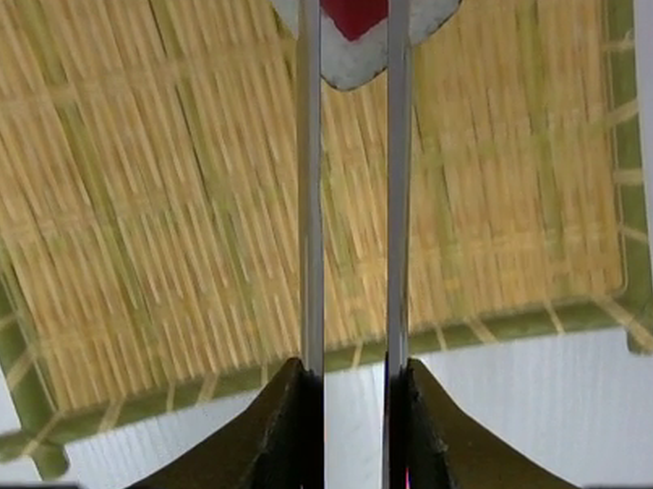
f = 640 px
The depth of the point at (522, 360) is 229 mm.
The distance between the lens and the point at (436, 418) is 103 mm.
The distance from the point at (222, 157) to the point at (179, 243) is 31 mm.
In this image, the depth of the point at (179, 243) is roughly 205 mm.
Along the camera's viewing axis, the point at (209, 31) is 188 mm out.
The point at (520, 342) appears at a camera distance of 227 mm.
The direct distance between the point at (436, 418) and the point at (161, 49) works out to 137 mm.
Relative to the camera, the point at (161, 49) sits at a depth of 189 mm.
